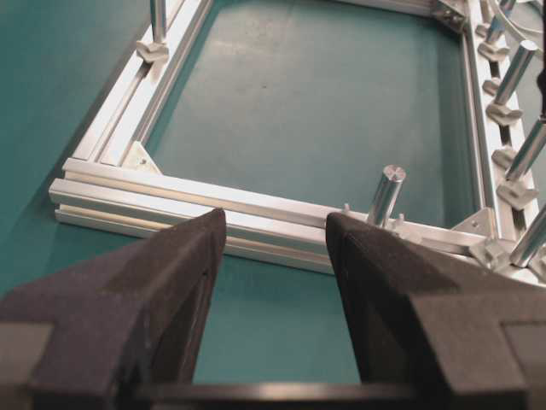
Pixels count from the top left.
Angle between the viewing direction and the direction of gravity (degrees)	41 degrees
